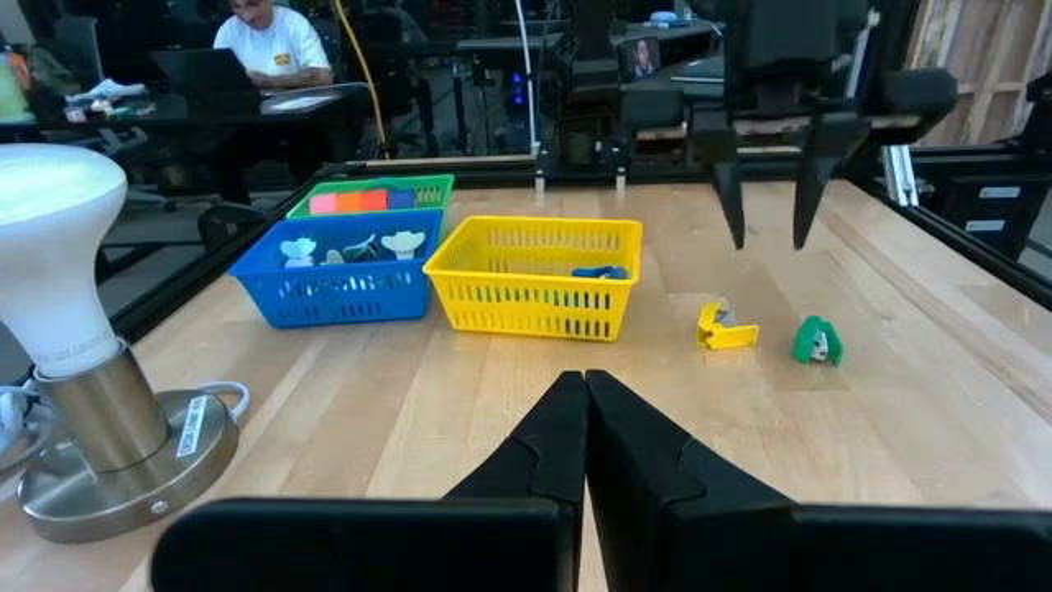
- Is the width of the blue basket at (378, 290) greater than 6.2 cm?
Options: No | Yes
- Yes
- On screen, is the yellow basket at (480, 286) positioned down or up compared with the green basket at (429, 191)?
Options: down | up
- down
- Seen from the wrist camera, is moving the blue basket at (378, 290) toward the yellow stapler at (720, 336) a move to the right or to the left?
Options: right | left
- right
